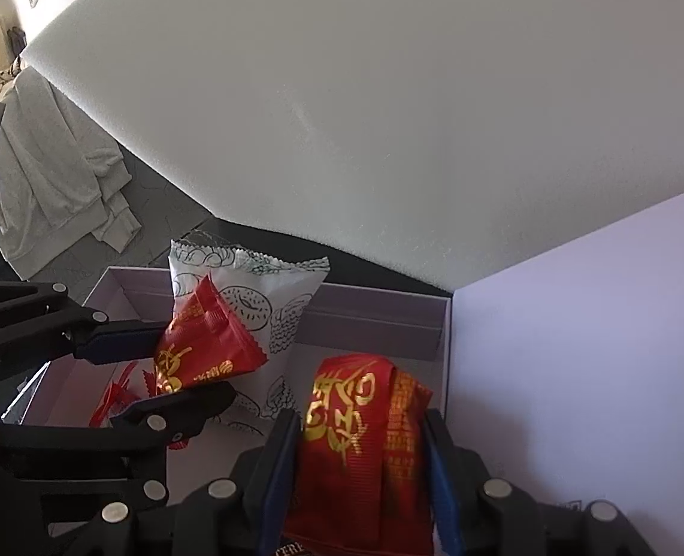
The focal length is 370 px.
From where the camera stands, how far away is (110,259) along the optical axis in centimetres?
68.8

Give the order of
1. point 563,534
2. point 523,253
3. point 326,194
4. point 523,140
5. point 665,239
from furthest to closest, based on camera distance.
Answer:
point 326,194
point 523,253
point 523,140
point 665,239
point 563,534

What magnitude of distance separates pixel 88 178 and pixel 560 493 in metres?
0.843

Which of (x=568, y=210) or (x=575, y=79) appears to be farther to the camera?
(x=568, y=210)

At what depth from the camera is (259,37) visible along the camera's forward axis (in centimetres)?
13.6

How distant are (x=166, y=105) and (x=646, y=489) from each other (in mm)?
280

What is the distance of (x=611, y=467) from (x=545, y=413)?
31mm

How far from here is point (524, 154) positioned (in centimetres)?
13.5

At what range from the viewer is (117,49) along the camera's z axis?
143mm

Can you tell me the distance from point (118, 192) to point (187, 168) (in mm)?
574

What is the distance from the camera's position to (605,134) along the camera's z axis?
10.7 centimetres

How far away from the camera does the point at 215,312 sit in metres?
0.148

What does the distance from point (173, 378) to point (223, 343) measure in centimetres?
2.6

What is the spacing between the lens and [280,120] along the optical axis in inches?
7.08

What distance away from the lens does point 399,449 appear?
3.55 inches

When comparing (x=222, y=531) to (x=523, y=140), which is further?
(x=523, y=140)

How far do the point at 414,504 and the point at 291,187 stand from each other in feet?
0.643

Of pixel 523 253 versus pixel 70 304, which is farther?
pixel 523 253

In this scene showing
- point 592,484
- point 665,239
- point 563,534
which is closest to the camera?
point 563,534

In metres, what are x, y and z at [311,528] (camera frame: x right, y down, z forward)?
(-0.009, 0.070, 0.086)

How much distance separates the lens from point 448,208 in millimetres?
182

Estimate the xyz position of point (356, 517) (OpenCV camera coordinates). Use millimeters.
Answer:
(3, 63, 82)

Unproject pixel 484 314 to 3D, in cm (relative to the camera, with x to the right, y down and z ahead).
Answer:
(6.1, 1.5, 14.9)
